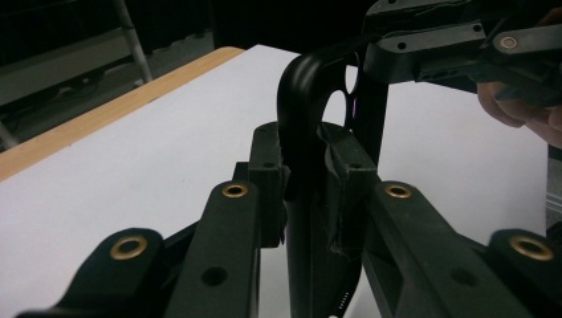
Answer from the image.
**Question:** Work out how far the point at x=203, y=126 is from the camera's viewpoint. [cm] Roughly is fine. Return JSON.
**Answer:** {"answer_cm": 39}

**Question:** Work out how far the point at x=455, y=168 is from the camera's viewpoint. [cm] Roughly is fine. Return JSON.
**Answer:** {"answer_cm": 32}

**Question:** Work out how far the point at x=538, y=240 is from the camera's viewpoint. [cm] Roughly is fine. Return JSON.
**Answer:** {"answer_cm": 6}

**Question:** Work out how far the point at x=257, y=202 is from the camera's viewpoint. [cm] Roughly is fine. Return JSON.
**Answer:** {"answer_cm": 7}

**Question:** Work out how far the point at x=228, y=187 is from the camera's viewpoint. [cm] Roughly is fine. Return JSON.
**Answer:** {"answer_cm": 8}

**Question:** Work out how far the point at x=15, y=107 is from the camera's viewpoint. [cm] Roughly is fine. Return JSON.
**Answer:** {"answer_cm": 166}

